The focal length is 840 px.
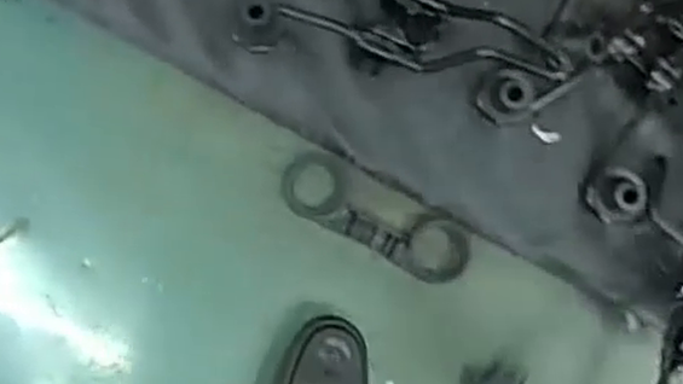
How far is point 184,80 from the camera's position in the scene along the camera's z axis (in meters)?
0.534

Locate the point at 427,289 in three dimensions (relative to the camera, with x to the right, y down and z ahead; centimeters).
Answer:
(5.3, 6.2, 56.4)

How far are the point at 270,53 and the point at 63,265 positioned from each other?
190 millimetres

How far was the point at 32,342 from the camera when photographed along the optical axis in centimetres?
52.0

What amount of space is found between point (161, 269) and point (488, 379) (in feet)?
0.685

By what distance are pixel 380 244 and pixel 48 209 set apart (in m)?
0.213

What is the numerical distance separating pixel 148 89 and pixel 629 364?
0.353 meters

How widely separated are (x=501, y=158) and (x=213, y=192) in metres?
0.186

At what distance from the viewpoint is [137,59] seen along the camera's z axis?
0.528m

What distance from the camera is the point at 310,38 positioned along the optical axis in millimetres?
536

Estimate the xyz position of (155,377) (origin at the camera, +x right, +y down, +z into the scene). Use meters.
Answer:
(-0.119, 0.118, 0.533)

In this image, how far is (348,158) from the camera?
0.548 metres

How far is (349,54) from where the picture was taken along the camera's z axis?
0.541m

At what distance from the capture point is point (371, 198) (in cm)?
55.3

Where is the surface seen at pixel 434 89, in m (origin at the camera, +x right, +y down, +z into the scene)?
(0.058, -0.066, 0.550)

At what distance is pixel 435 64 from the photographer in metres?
0.536

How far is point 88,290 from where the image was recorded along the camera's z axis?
52.8 centimetres

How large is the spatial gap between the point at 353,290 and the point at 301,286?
0.033 meters
